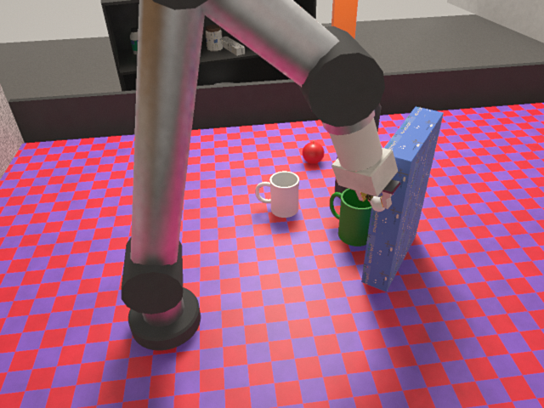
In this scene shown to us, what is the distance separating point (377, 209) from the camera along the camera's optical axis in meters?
0.747

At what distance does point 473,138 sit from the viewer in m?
1.345

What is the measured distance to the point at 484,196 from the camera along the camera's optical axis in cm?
112.4

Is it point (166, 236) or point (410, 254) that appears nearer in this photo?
point (166, 236)

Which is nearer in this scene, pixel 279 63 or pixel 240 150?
pixel 279 63

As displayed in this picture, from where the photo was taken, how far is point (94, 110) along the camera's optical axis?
140.9cm

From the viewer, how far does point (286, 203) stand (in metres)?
1.053

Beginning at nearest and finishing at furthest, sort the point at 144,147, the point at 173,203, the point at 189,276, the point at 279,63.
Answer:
1. the point at 279,63
2. the point at 144,147
3. the point at 173,203
4. the point at 189,276

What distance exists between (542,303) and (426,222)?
0.939ft

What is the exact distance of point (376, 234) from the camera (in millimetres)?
823

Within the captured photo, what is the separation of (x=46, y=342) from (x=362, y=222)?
63.9 centimetres

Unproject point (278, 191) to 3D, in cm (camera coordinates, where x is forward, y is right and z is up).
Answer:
(103.6, 1.4, 2.8)

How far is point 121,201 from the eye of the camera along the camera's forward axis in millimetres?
1144

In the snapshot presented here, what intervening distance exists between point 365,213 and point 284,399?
0.399 m

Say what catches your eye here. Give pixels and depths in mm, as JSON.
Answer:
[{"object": "box", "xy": [405, 201], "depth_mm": 772}]

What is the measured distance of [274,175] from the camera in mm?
1068

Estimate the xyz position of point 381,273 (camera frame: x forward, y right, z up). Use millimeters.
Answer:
(870, 207, -131)

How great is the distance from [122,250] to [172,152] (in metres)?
0.480
